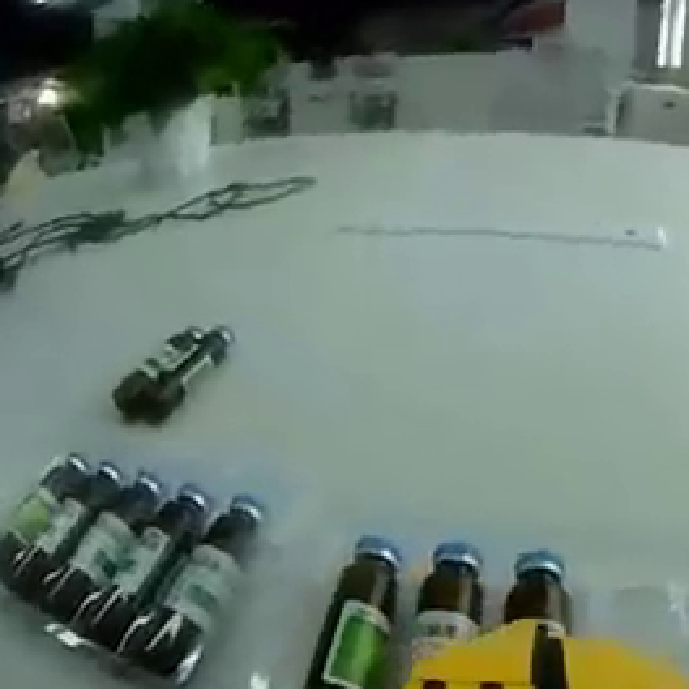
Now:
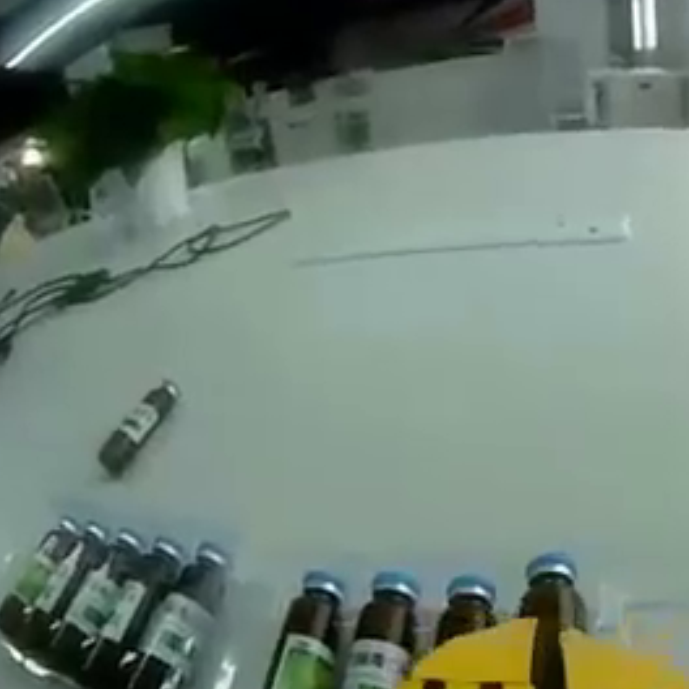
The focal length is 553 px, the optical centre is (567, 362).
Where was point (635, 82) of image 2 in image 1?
[659, 98]
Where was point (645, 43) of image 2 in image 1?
[670, 61]
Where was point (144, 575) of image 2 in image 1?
[167, 523]
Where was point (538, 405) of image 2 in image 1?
[587, 394]
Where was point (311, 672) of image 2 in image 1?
[369, 641]
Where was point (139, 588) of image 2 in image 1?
[162, 537]
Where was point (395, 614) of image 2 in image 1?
[462, 586]
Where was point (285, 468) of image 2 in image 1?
[323, 429]
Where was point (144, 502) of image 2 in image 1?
[167, 447]
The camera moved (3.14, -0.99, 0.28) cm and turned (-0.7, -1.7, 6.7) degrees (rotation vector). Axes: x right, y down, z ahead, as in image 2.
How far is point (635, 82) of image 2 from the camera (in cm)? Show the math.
Same point in image 1: (659, 98)
Lens distortion: too large to triangulate
Depth by eye ≈ 256.9 cm
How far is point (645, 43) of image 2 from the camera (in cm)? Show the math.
Same point in image 1: (670, 61)
Lens distortion: too large to triangulate
Depth by eye ≈ 456.4 cm
